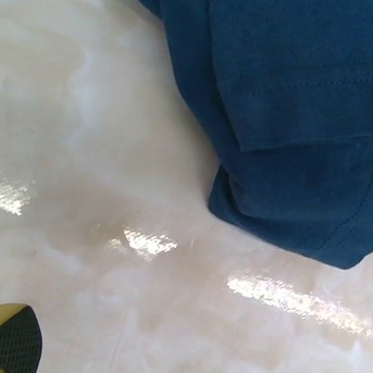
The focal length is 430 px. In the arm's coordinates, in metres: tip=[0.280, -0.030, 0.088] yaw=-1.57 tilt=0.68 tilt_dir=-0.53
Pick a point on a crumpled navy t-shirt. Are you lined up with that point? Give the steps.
Crumpled navy t-shirt: pixel (334, 72)
Going straight down, the gripper lands at: (166, 284)
Error right in the image: about 0.042 m
Error up in the image: about 0.073 m
Image right, in the arm's axes = (cos(yaw), sin(yaw)) = (cos(-1.57), sin(-1.57)) = (0.001, -1.000)
Image up, in the arm's axes = (-sin(yaw), cos(yaw)) = (1.000, 0.001)
Move = error right * image right + error up * image up = 0.042 * (0.001, -1.000) + 0.073 * (1.000, 0.001) = (0.073, -0.042) m
Goal = tip + move = (0.280, -0.030) + (0.073, -0.042) = (0.353, -0.072) m
Length of the move = sqrt(0.073^2 + (-0.042)^2) = 0.084 m
Lined up (within 0.02 m)? 0.084 >= 0.02, so no
